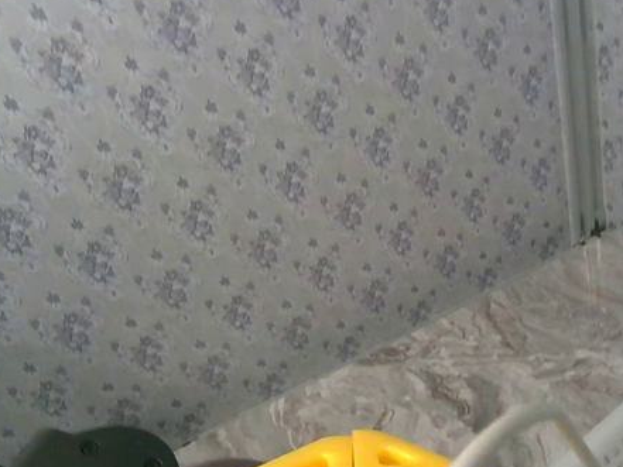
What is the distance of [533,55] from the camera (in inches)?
27.74

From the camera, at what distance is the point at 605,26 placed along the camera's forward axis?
66.6 centimetres

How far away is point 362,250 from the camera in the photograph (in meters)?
0.71

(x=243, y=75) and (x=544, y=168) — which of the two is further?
(x=544, y=168)

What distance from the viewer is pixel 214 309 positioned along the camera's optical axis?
0.67 meters

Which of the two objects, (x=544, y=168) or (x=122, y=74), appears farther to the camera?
(x=544, y=168)

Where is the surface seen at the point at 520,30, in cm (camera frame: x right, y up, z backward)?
(26.4, 25.7, -68.6)

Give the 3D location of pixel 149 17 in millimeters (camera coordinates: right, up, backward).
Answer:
(-156, 209, -548)

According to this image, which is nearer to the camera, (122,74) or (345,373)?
(122,74)

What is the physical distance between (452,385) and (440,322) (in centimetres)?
11.7

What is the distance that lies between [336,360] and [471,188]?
0.979ft

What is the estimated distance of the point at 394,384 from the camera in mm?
621

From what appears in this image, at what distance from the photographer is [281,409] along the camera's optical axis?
2.114 feet

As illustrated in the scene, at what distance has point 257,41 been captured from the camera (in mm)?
587

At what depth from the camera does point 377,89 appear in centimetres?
64.8

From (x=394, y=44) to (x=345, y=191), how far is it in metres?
0.18

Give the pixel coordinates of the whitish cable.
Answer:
(529, 415)

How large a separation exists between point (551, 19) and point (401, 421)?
534mm
